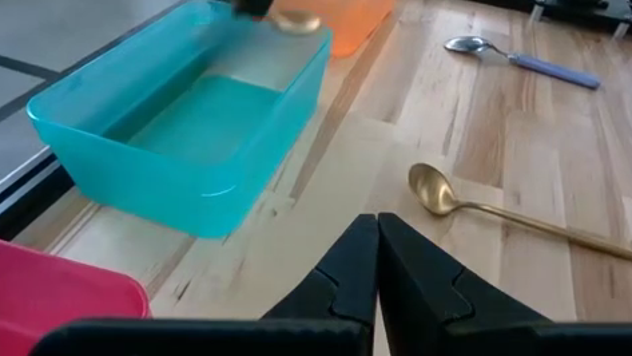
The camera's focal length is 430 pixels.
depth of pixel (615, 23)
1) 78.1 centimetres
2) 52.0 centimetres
2
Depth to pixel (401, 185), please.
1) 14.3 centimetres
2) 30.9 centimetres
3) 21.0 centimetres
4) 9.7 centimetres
2
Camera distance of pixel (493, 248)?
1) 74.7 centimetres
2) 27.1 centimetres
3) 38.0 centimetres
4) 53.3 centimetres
2
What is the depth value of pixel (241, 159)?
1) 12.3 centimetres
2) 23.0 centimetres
2
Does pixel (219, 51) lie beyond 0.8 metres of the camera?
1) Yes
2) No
2
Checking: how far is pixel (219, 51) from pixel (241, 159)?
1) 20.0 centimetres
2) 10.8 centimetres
1
